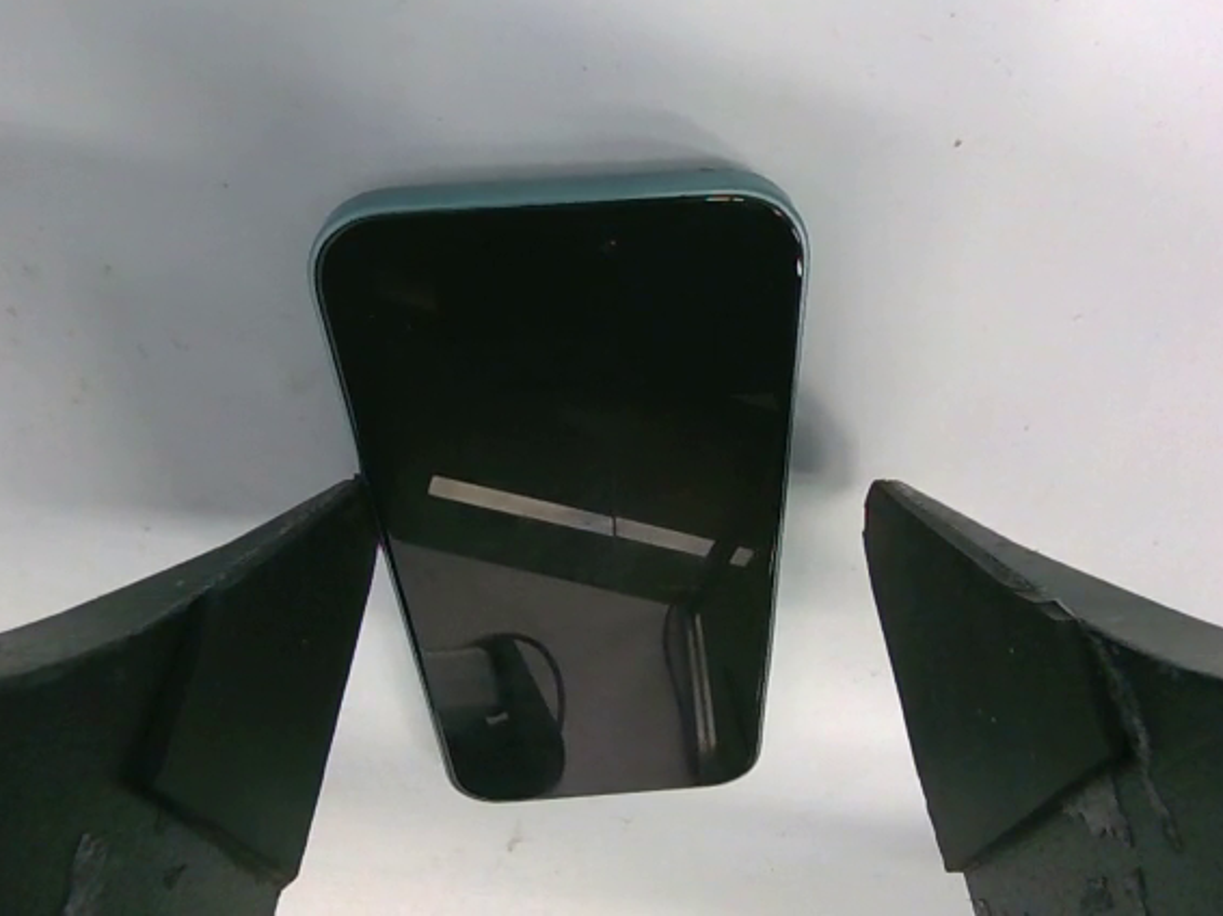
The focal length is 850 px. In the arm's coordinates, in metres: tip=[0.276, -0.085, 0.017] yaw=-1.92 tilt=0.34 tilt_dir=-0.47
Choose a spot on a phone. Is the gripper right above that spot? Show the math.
Phone: at (565, 487)
Where the gripper would land: (620, 498)
Gap right in the picture ≈ -0.010 m
Gap up in the picture ≈ 0.006 m
Picture right, in the arm's axes = (cos(yaw), sin(yaw)) = (cos(-1.92), sin(-1.92)) = (-0.342, -0.940)
Picture up, in the arm's axes = (-sin(yaw), cos(yaw)) = (0.940, -0.342)
Move = gap right × picture right + gap up × picture up = -0.010 × (-0.342, -0.940) + 0.006 × (0.940, -0.342) = (0.009, 0.007) m
Goal = tip + move = (0.276, -0.085) + (0.009, 0.007) = (0.285, -0.078) m
Distance to move = √(0.009² + 0.007²) = 0.011 m
Lined up (within 0.02 m)? 0.011 < 0.02, so yes
